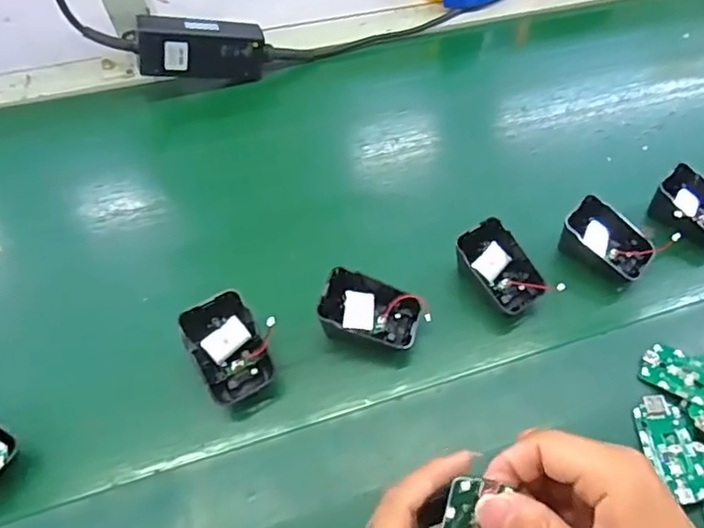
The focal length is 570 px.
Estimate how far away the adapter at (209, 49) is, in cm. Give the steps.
Edges: (137, 44), (265, 53)
Real size: about 12.6 cm
Apparent size = sqrt((265 - 137)^2 + (53 - 44)^2) = 128 px
Distance from the camera = focal length * real size / apparent size = 570 * 12.6 / 128 = 56.1 cm
